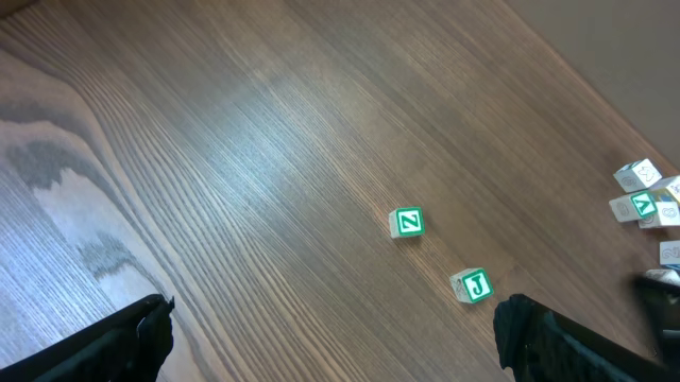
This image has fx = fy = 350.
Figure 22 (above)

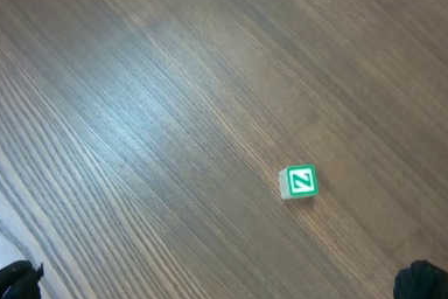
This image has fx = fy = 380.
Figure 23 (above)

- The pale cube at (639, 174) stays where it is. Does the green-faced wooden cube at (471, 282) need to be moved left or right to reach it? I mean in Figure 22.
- Right.
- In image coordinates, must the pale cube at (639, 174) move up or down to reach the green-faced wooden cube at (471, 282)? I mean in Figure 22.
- Down.
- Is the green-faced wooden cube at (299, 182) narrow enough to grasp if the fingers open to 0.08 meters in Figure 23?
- Yes.
